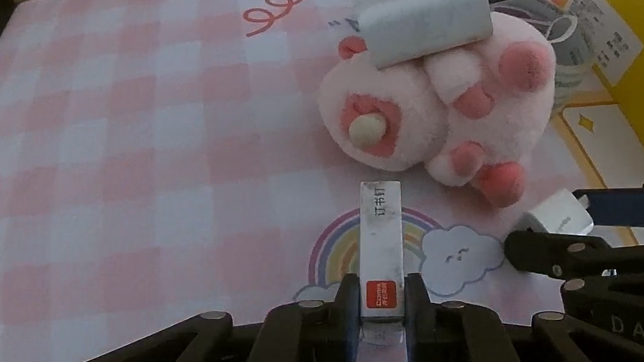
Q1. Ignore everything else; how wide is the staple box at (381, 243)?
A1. About 1.5 centimetres.

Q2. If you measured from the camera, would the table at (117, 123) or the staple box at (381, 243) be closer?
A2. The staple box.

